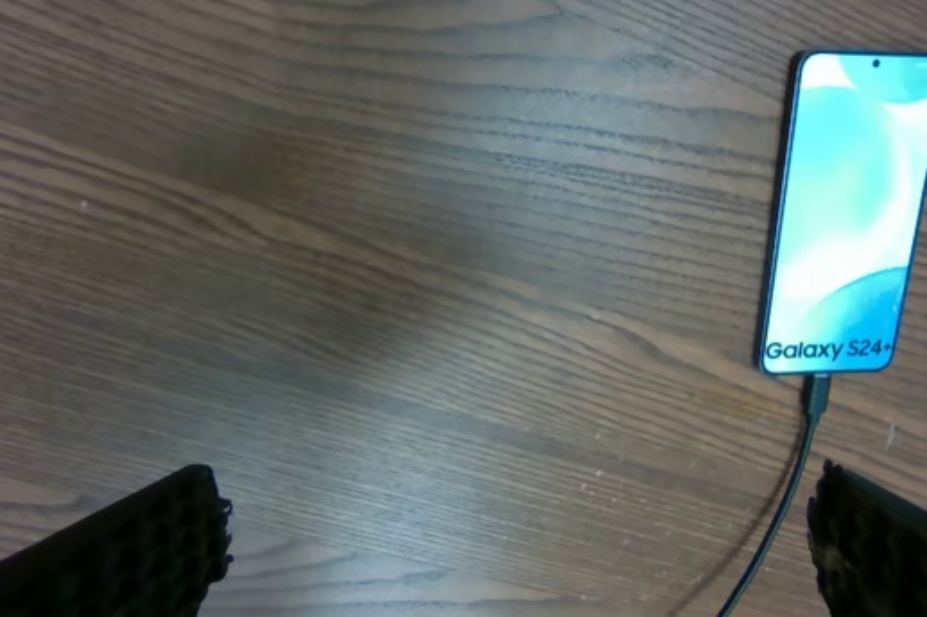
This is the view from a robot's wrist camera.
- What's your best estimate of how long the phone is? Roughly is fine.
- 157 mm
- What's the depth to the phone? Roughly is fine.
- 269 mm
